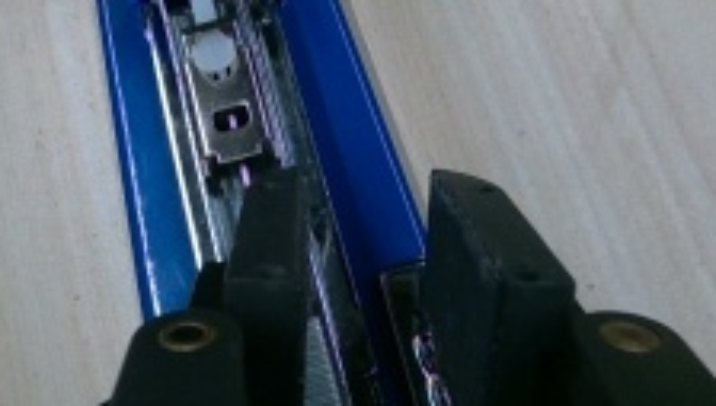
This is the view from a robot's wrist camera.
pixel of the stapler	[337, 103]
